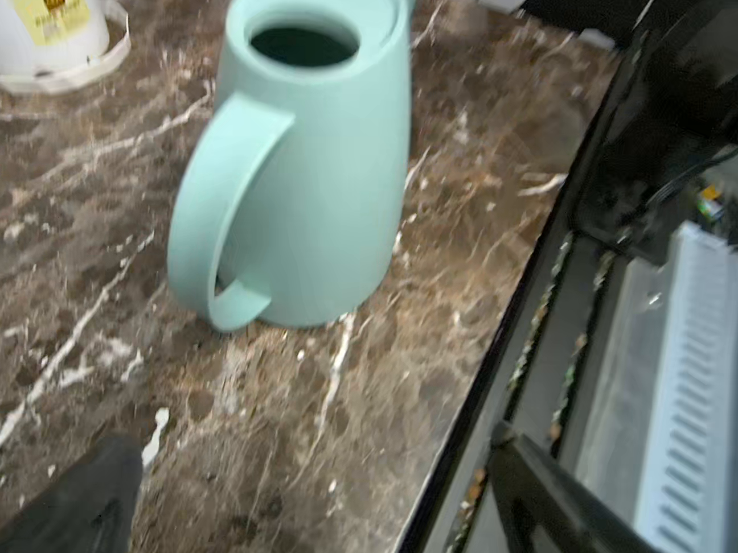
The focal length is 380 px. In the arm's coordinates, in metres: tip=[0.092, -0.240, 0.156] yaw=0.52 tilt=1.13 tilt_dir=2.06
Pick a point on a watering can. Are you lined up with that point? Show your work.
Watering can: at (287, 214)
Where the gripper would land if it went straight down: (296, 503)
Offset right in the image ~ -0.011 m
Offset up in the image ~ 0.104 m
Image right, in the arm's axes = (cos(yaw), sin(yaw)) = (cos(0.52), sin(0.52)) = (0.868, 0.497)
Image up, in the arm's axes = (-sin(yaw), cos(yaw)) = (-0.497, 0.868)
Move = offset right * image right + offset up * image up = -0.011 * (0.868, 0.497) + 0.104 * (-0.497, 0.868) = (-0.061, 0.085) m
New position = tip + move = (0.092, -0.240) + (-0.061, 0.085) = (0.031, -0.155) m
Distance to move = sqrt((-0.061)**2 + 0.085**2) = 0.105 m
Lined up (within 0.02 m)? 0.105 >= 0.02, so no
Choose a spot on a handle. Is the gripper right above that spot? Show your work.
Handle: at (249, 126)
Where the gripper would land if it went straight down: (296, 503)
Offset right in the image ~ -0.027 m
Offset up in the image ~ 0.109 m
Image right, in the arm's axes = (cos(yaw), sin(yaw)) = (cos(0.52), sin(0.52)) = (0.868, 0.497)
Image up, in the arm's axes = (-sin(yaw), cos(yaw)) = (-0.497, 0.868)
Move = offset right * image right + offset up * image up = -0.027 * (0.868, 0.497) + 0.109 * (-0.497, 0.868) = (-0.078, 0.081) m
New position = tip + move = (0.092, -0.240) + (-0.078, 0.081) = (0.014, -0.159) m
Distance to move = sqrt((-0.078)**2 + 0.081**2) = 0.112 m
Lined up (within 0.02 m)? 0.112 >= 0.02, so no
